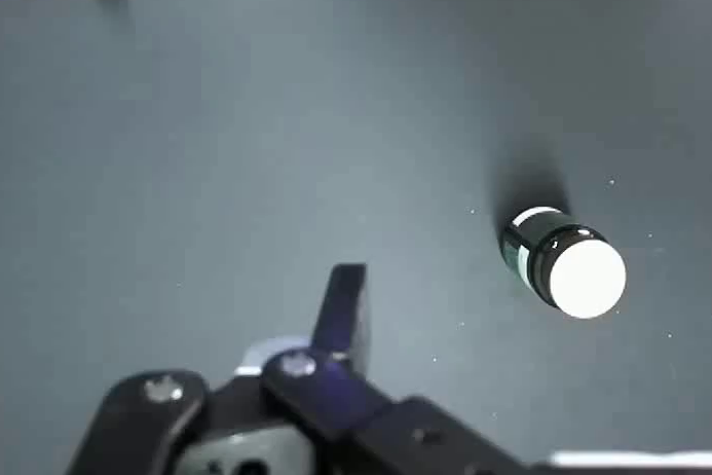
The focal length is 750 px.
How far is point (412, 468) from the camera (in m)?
0.09
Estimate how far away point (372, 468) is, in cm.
8.9
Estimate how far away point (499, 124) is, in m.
0.60
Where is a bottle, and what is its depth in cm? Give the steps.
Position in the image: (560, 258)
Edges: (534, 292), (592, 229)
Size in pixels = sqrt((592 - 534)^2 + (292 - 229)^2) = 86 px
True size: about 6.0 cm
Depth = focal length * true size / size in pixels = 750 * 6.0 / 86 = 52.3 cm
